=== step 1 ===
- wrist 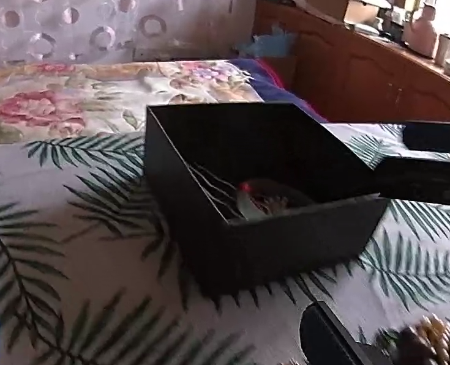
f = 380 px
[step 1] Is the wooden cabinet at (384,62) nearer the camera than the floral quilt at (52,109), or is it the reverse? floral quilt
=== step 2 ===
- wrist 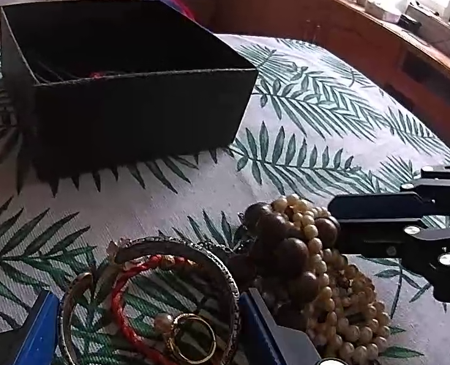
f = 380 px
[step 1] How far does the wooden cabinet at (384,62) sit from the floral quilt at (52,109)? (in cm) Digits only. 131.7
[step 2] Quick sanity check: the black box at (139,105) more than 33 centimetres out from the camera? No
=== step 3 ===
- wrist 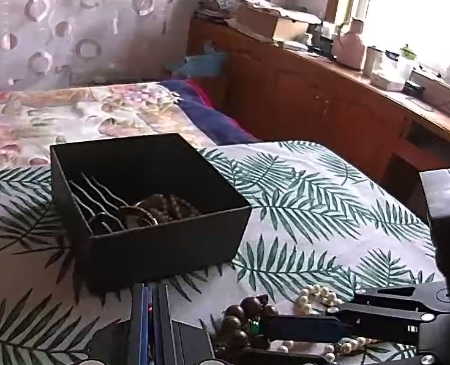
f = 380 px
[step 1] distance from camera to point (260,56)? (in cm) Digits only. 184.5
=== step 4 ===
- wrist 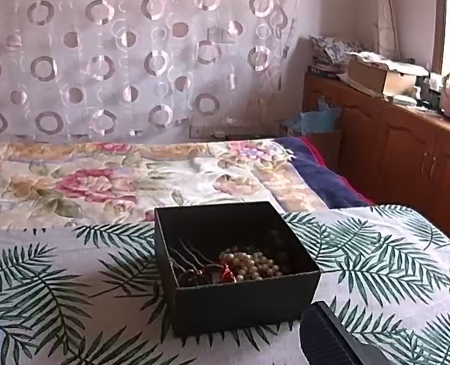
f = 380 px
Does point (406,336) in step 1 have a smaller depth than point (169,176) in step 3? Yes
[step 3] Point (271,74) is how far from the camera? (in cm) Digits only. 181.6
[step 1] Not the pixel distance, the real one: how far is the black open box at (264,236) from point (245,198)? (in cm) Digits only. 6.2
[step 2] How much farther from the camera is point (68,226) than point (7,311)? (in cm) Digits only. 4.0
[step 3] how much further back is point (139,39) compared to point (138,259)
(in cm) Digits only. 184.3
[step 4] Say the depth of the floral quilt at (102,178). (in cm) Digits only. 123.7
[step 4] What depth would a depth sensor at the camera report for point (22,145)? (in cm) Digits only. 131.5
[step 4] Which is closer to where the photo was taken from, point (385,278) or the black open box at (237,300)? black open box at (237,300)
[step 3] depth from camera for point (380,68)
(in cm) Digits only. 149.7
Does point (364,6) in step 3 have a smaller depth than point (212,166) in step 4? No
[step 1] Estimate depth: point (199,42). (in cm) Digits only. 212.2
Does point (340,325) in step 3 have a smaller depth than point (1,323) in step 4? Yes
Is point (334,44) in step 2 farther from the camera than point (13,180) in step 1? Yes
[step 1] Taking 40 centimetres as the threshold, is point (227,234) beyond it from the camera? No
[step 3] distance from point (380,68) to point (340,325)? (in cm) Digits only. 153.8
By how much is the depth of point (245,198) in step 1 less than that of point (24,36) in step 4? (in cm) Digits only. 149.0
